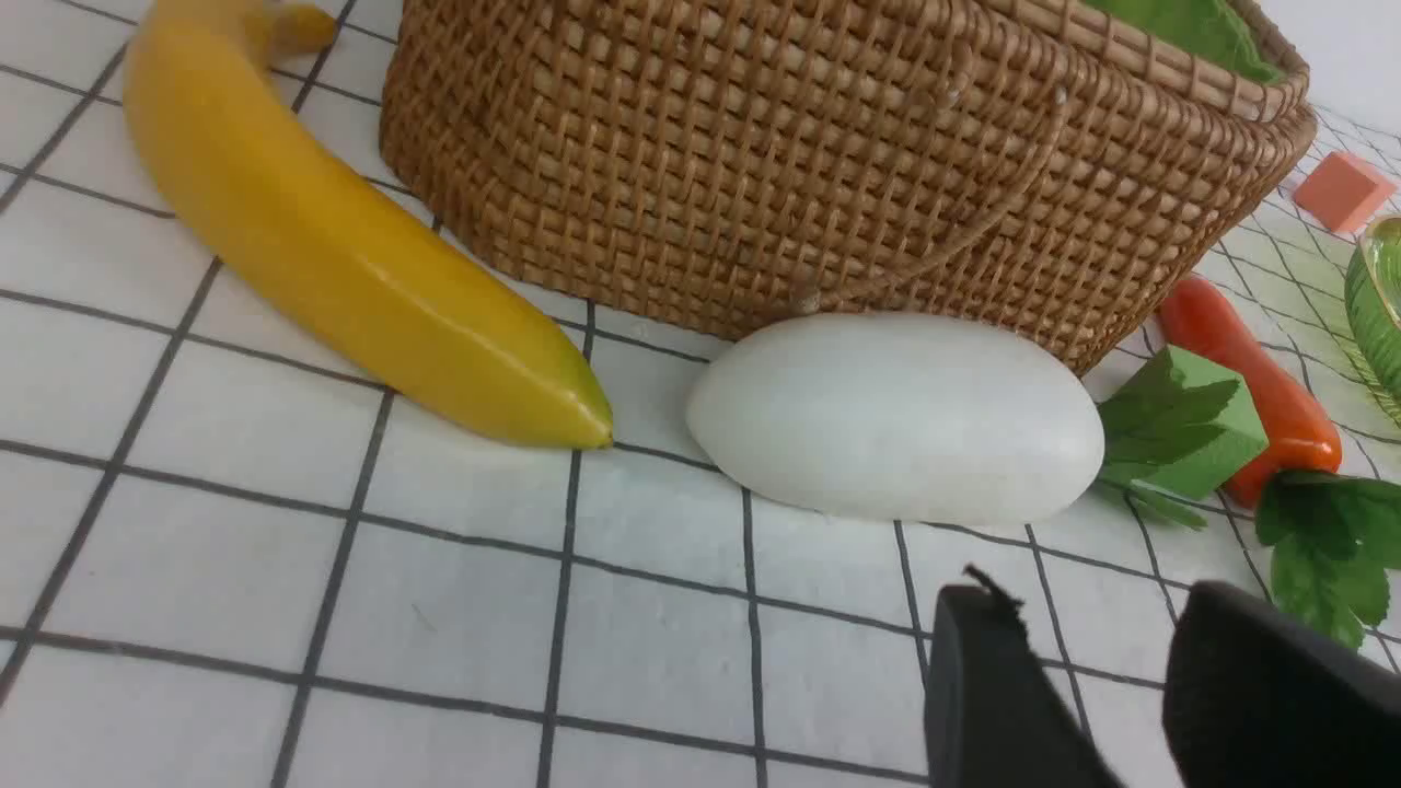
Looking at the white oblong toy eggplant, how wide is it in centimeters? Round it. Don't use digits. six centimetres
Actual length of the white oblong toy eggplant, please. Use centimeters. Round it. Don't use digits. twelve centimetres
